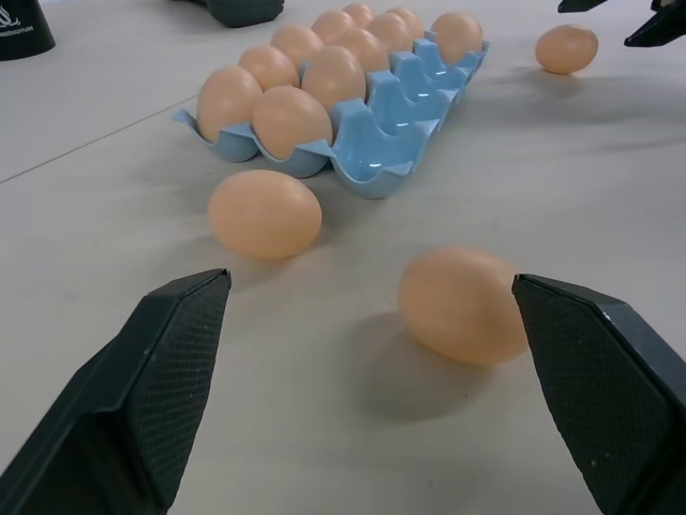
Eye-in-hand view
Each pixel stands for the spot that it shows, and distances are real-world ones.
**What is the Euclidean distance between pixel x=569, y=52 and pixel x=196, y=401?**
41.3 centimeters

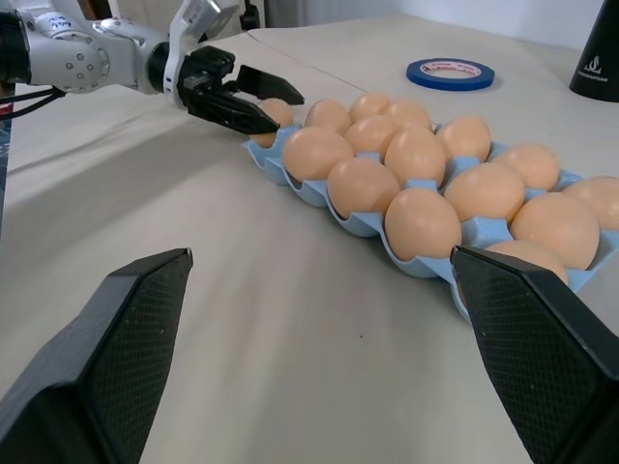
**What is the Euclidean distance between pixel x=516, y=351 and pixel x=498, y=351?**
0.7 centimeters

